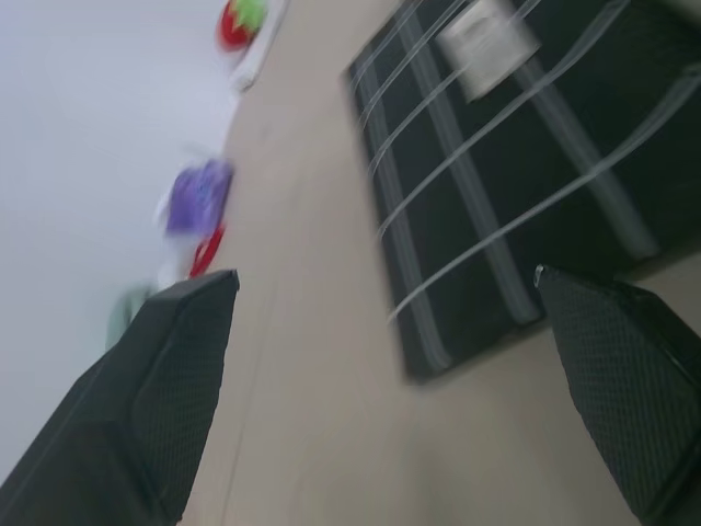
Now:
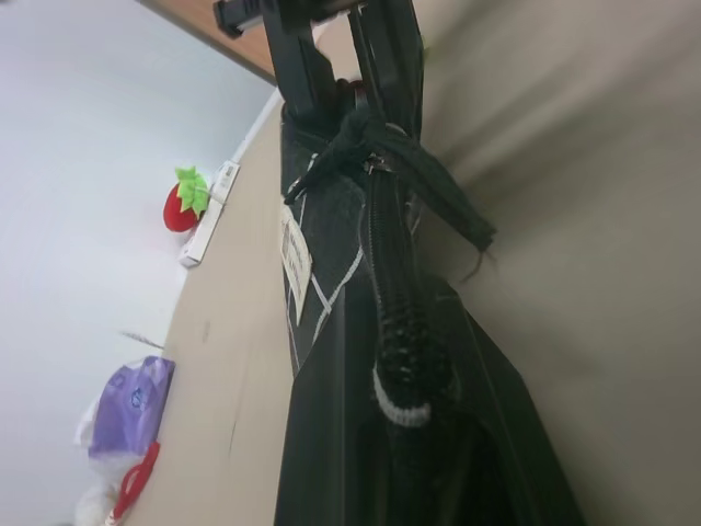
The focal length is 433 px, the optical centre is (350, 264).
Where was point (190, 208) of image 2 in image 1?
[243, 25]
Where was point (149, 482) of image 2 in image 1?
[215, 259]
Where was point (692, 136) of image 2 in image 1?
out of view
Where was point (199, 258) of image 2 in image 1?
[254, 78]
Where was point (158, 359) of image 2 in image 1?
[219, 163]
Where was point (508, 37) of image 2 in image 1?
out of view
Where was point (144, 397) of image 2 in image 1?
[208, 192]
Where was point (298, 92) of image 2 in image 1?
out of view
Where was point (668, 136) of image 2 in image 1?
out of view
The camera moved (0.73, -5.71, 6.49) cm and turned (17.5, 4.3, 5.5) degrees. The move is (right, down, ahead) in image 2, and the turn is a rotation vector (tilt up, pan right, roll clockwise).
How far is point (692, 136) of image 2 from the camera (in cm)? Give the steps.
In image 1: out of view, so can't triangulate
Estimated depth ≈ 11.1 cm
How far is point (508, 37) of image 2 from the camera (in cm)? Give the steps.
In image 1: out of view, so can't triangulate
Estimated depth ≈ 20.0 cm
